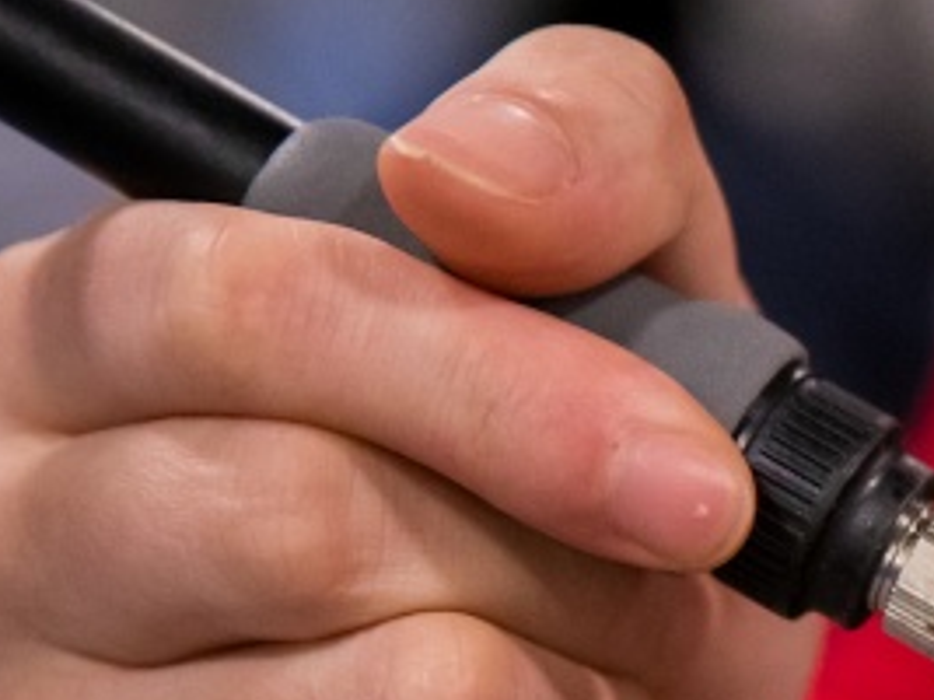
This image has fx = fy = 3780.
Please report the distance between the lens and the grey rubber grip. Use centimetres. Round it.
~30 centimetres

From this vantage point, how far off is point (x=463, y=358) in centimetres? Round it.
~29 centimetres

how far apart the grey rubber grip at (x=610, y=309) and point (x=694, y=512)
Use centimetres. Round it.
~2 centimetres

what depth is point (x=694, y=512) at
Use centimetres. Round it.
~28 centimetres

